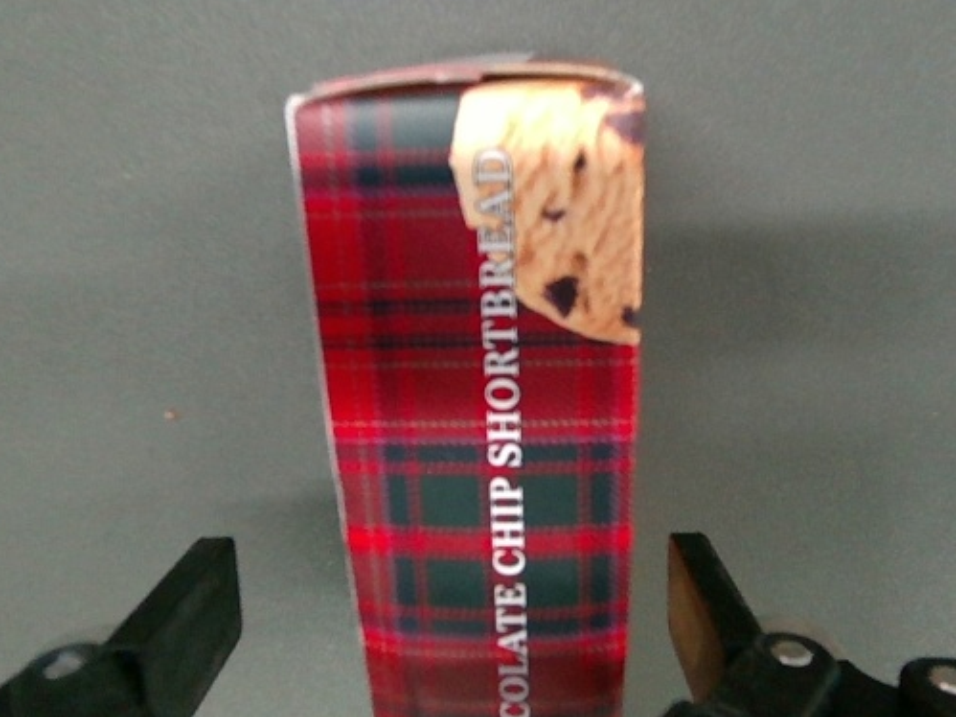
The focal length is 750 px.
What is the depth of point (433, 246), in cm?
11.0
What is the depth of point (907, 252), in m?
0.174
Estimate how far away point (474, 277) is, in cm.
11.1
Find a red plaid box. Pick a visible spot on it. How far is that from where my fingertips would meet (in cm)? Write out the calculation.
Where the fingertips would meet: at (446, 537), depth: about 16.3 cm
Red plaid box: at (479, 407), depth: about 11.8 cm
Ahead = object depth - fingertip depth = 11.8 - 16.3 = -4.5 cm
Right of the fingertips: about 0.9 cm
Down from the fingertips: about -3.5 cm
Total distance = sqrt(ahead^2 + right^2 + down^2) = sqrt((-4.5)^2 + 0.9^2 + (-3.5)^2) = 5.8 cm
